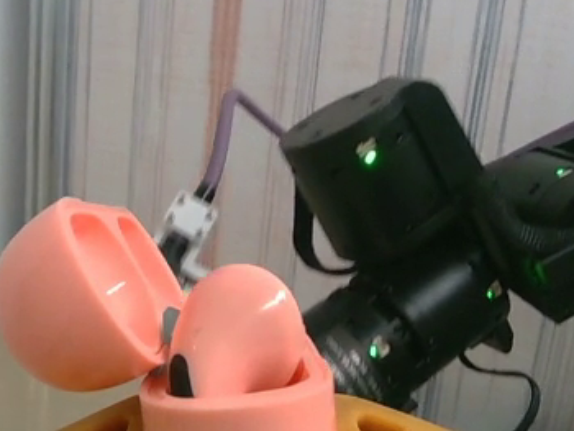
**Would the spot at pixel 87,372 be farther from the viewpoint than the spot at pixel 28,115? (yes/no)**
no

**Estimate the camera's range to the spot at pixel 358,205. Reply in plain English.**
I'd estimate 26.1 cm.

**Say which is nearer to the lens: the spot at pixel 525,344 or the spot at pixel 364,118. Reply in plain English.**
It's the spot at pixel 364,118.

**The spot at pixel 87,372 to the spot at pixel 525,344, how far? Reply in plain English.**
Roughly 72.5 cm in a straight line.

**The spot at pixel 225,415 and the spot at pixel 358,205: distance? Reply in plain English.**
It's about 20.4 cm.

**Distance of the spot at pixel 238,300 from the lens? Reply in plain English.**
It's roughly 7.2 cm from the lens.

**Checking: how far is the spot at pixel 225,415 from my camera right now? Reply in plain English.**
Roughly 6.0 cm.

